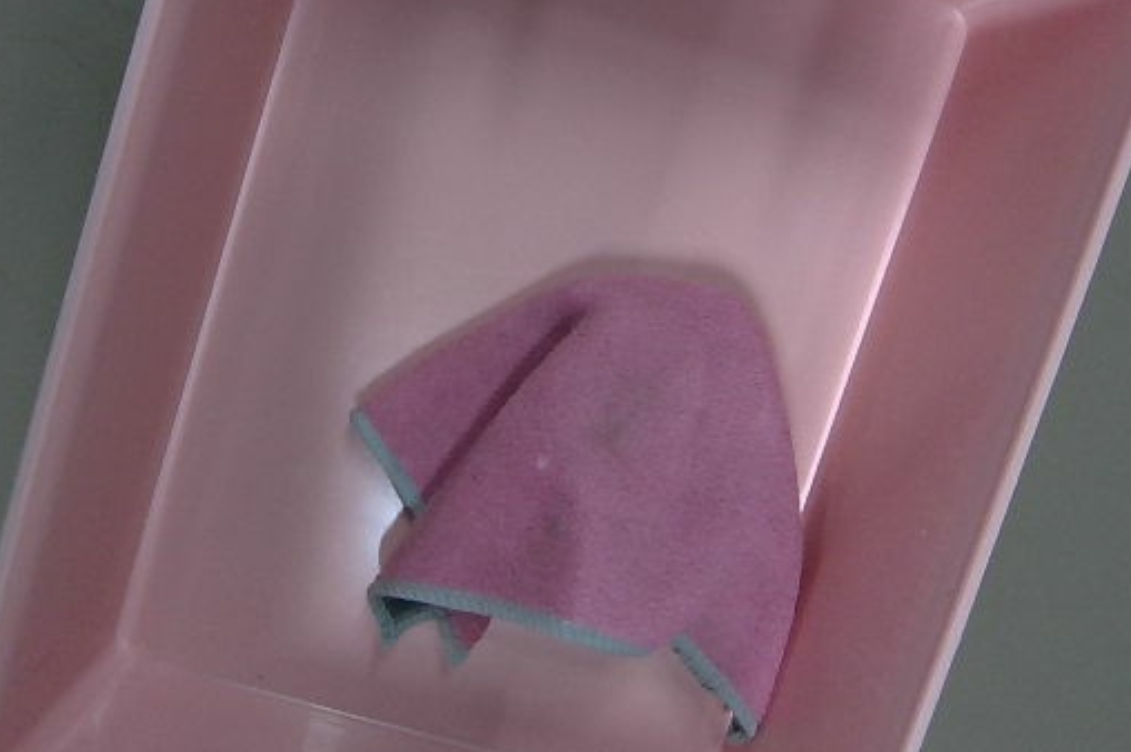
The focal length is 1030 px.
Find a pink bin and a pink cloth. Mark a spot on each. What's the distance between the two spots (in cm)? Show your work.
Pink bin: at (1031, 308), depth ≈ 27.6 cm
Pink cloth: at (608, 463), depth ≈ 33.2 cm
Difference across the image ≈ 12.2 cm
Depth difference = 33.2 - 27.6 = 5.6 cm
Total distance = √(difference across the image² + depth difference²) = √(12.2² + 5.6²) = 13.4 cm
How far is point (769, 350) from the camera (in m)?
0.364
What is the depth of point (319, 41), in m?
0.344
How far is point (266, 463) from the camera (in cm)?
35.9
